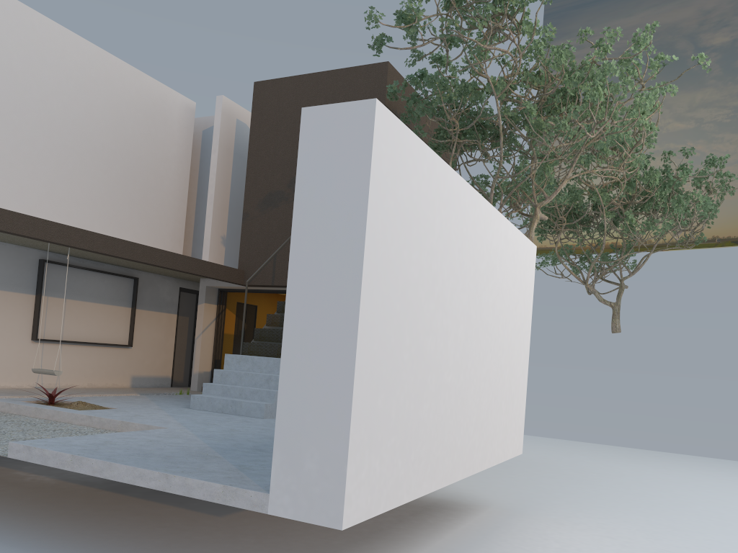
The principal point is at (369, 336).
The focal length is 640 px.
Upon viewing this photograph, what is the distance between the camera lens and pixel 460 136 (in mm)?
9449

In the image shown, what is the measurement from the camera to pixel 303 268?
3.63m

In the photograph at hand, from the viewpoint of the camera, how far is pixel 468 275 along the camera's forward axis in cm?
509

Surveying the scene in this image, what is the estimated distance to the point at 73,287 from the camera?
34.7 feet

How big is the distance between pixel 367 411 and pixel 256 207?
339 inches

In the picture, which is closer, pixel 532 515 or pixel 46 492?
pixel 46 492

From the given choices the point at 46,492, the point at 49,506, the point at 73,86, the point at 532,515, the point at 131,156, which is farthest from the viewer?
the point at 131,156

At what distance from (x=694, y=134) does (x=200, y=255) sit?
14749mm

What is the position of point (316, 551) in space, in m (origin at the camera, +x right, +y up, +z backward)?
(-0.42, -1.72, -5.08)

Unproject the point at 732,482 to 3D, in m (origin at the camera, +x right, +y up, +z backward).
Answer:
(6.02, -2.42, -10.53)

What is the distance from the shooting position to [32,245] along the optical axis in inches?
379

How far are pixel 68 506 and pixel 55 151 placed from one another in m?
6.66

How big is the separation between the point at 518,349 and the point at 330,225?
3722 mm

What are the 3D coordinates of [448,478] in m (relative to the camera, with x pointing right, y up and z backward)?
(0.62, -1.10, -4.93)

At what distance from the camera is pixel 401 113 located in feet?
36.2

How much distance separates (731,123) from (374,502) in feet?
62.0

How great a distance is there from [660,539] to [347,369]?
457 centimetres

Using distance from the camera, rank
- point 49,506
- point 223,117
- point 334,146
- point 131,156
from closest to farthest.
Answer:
point 334,146 < point 49,506 < point 131,156 < point 223,117

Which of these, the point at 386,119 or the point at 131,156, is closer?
the point at 386,119

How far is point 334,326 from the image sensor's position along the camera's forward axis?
11.5 ft

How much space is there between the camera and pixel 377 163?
11.6 feet

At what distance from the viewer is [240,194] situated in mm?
13076
